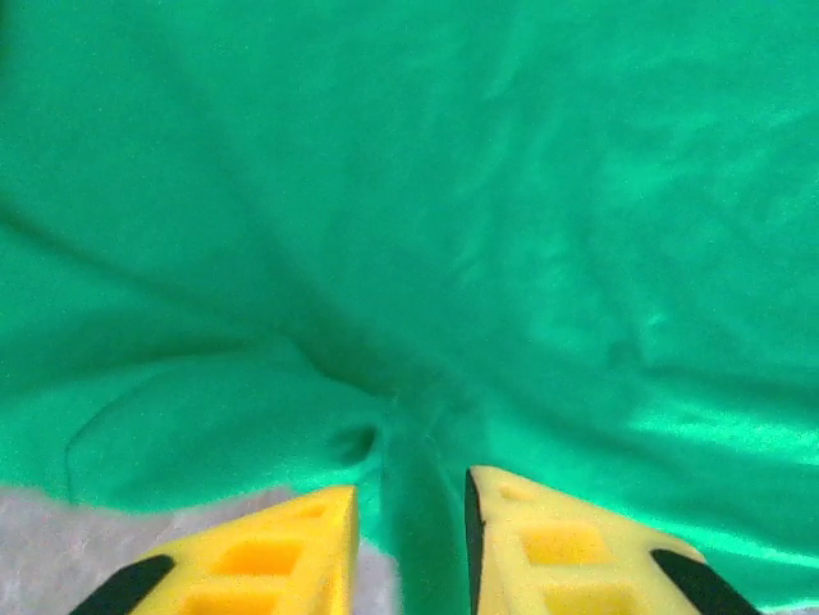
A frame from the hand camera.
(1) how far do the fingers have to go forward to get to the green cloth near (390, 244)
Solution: 97 millimeters forward.
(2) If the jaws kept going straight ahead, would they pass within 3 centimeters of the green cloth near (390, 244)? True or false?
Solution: True
